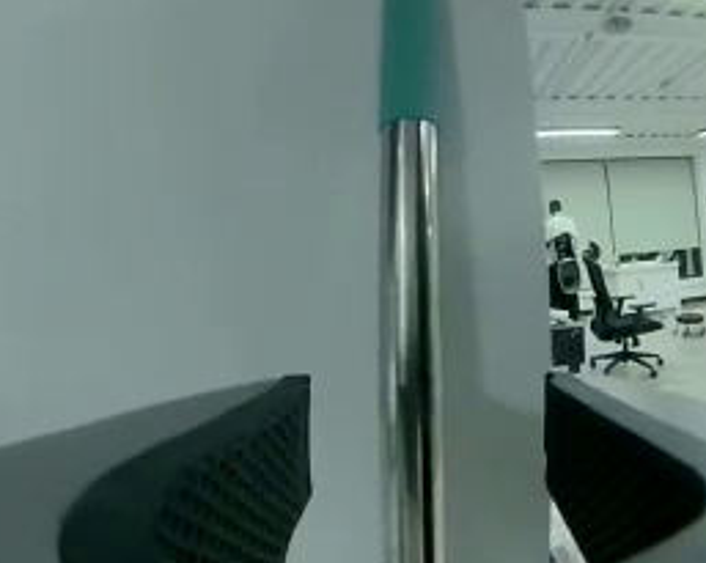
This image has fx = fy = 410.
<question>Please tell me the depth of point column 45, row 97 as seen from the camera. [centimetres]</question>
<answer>About 18.0 centimetres.</answer>
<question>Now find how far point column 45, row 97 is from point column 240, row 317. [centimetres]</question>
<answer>About 15.5 centimetres.</answer>
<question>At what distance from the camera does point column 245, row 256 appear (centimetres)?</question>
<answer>About 16.9 centimetres.</answer>
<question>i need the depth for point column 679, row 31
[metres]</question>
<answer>About 2.077 metres.</answer>
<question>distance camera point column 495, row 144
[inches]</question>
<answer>About 6.0 inches.</answer>
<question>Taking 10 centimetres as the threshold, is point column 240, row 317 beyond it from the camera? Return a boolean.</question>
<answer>True</answer>
